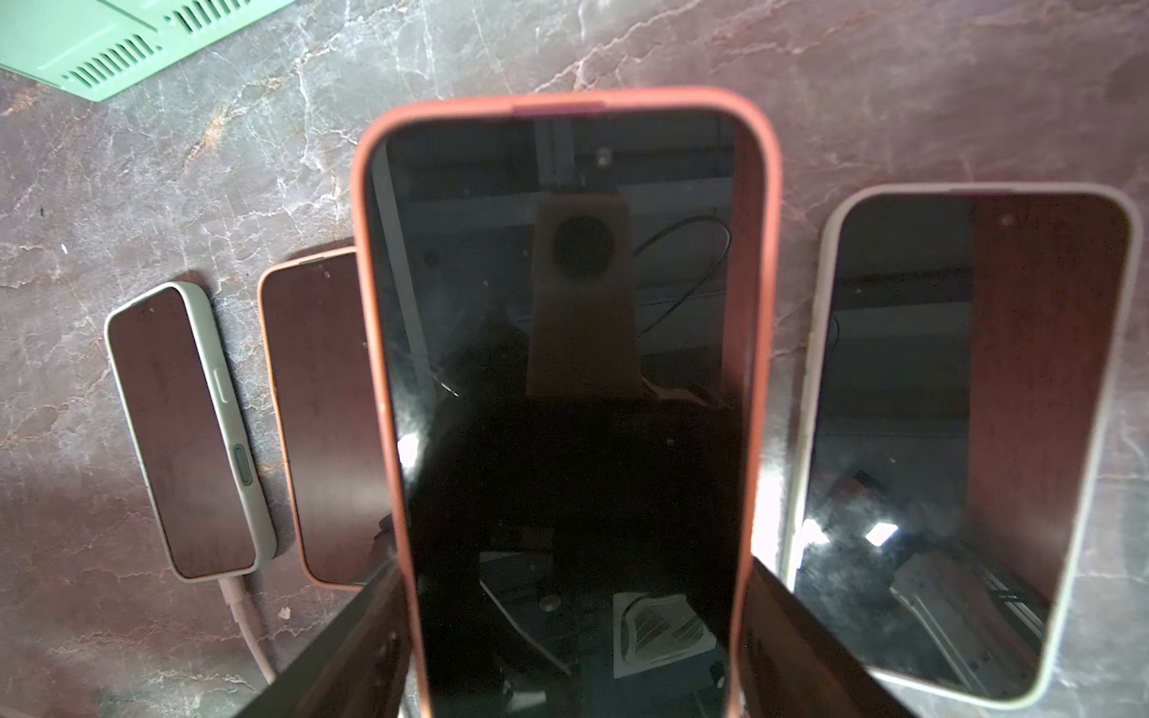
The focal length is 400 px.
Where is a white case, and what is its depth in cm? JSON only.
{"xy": [233, 435], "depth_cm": 21.8}
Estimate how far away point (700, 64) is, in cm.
14.7
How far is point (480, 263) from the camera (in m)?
0.078
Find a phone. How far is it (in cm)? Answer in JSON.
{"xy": [165, 352], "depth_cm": 22.1}
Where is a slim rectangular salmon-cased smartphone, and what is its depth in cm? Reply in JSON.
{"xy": [309, 290], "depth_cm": 19.1}
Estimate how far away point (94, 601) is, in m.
0.275
